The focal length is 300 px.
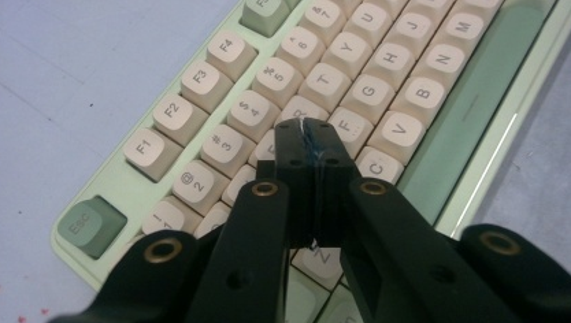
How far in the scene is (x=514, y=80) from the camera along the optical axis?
4.92 inches

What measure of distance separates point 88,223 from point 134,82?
10.4cm

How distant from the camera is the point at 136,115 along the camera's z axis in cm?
17.7

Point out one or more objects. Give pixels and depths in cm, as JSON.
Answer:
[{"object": "keyboard", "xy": [475, 107], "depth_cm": 11.5}, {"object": "cream letter keys", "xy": [369, 85], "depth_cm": 12.4}]

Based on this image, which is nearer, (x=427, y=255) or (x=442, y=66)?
(x=427, y=255)

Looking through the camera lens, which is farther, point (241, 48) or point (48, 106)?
point (48, 106)

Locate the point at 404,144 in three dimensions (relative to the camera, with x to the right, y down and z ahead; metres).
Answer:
(0.045, -0.007, 0.113)

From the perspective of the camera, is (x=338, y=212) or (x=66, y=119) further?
(x=66, y=119)

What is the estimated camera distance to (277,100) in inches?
5.03

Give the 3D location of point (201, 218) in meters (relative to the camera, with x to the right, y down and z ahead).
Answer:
(-0.033, 0.023, 0.118)

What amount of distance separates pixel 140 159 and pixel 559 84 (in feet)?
0.64

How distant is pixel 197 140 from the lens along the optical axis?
0.13m

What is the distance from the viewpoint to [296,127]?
102 mm

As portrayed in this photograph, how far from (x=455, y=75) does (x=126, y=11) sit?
0.21m

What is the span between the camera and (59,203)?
0.16 metres

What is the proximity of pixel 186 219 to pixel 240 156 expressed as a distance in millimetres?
32

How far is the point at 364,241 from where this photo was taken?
6.8 cm

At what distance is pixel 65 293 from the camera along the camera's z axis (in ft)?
0.48
